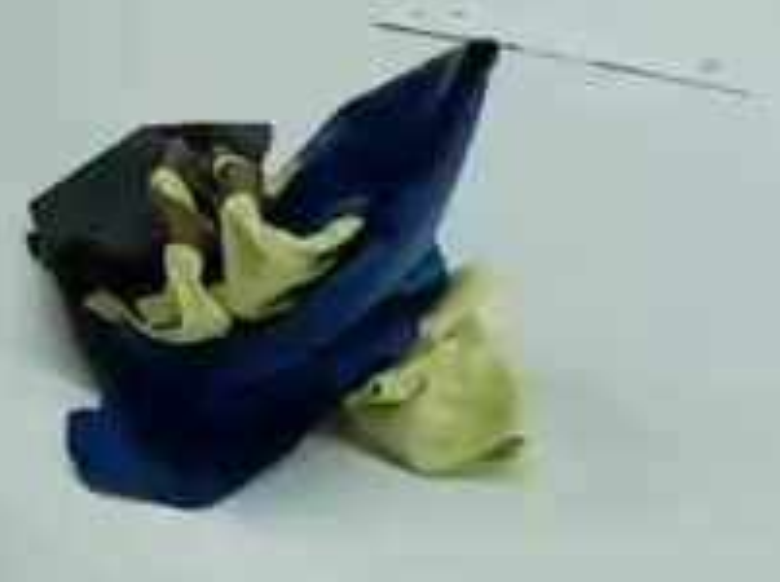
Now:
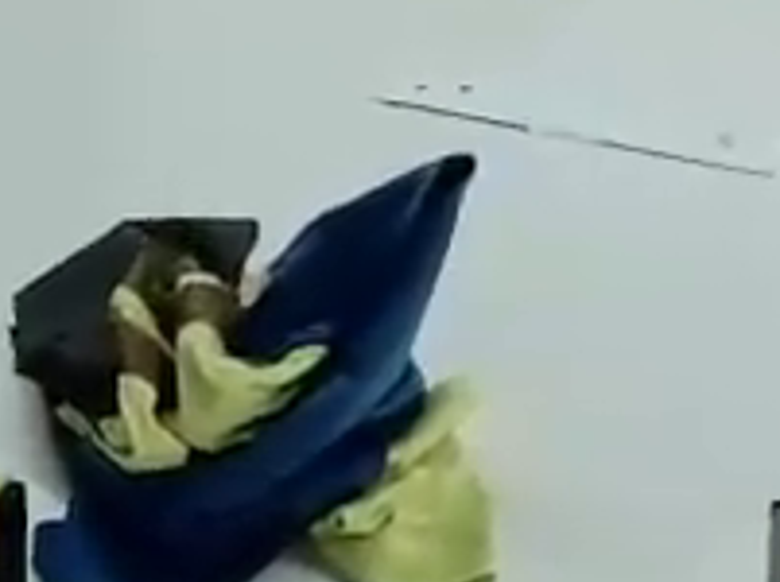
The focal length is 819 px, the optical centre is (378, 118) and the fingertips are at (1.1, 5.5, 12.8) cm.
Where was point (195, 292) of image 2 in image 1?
[235, 170]
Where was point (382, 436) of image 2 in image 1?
[412, 308]
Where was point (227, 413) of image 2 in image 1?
[271, 280]
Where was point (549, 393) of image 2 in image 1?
[554, 290]
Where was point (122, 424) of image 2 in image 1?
[167, 298]
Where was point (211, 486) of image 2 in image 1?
[249, 358]
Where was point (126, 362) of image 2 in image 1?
[172, 234]
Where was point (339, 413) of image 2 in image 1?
[369, 287]
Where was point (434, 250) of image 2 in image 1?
[461, 130]
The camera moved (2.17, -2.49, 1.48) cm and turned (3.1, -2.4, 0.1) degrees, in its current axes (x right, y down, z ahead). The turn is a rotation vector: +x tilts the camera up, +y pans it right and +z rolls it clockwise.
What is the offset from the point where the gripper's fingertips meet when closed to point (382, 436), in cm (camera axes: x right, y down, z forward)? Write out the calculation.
In image 1: (412, 308)
Lens distortion: too large to triangulate
Depth ≈ 26.0 cm
Right of the camera ≈ 0.1 cm
Down from the camera ≈ 10.7 cm
Offset = (right, down, depth) − fingertips = (0.1, 10.7, 26.0) − (1.1, 5.5, 12.8) = (-1.0, 5.2, 13.2) cm
Would the fingertips close on that exact spot? no
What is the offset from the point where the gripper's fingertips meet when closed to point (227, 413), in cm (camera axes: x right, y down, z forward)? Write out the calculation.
In image 1: (271, 280)
Lens distortion: too large to triangulate
Depth ≈ 23.7 cm
Right of the camera ≈ -4.6 cm
Down from the camera ≈ 9.1 cm
Offset = (right, down, depth) − fingertips = (-4.6, 9.1, 23.7) − (1.1, 5.5, 12.8) = (-5.7, 3.6, 10.9) cm
Would the fingertips close on that exact spot? no
